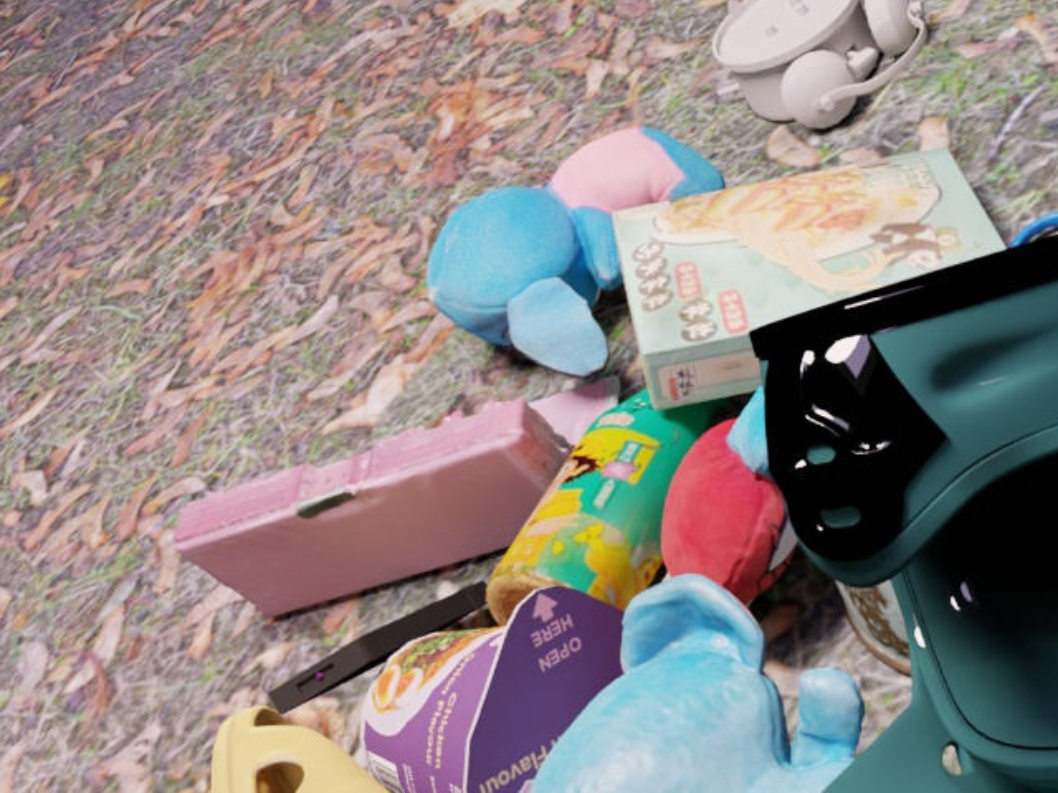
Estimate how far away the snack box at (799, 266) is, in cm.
79.9
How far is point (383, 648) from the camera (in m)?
0.74
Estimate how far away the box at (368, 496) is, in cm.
85.7
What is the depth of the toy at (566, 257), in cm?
93.0
